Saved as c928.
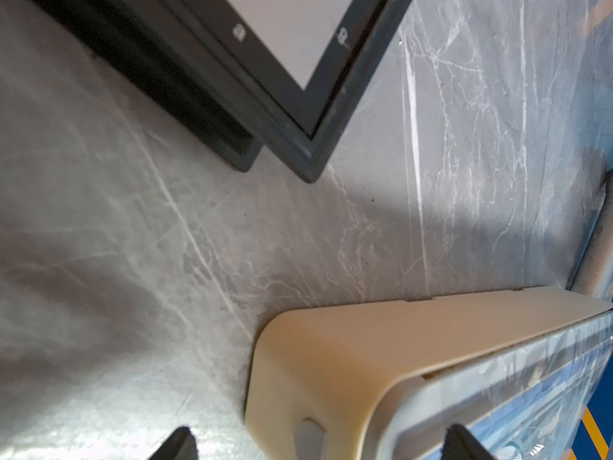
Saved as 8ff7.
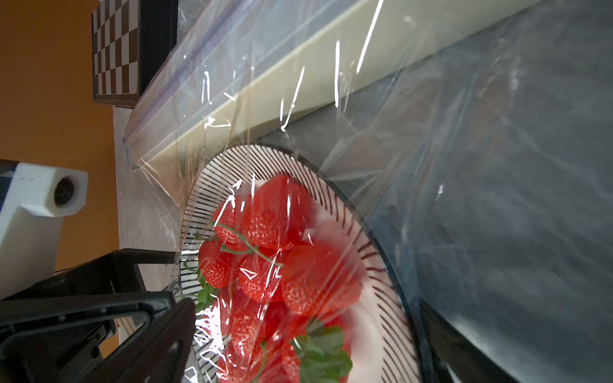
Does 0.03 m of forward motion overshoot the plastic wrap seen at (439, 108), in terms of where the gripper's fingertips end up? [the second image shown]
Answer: no
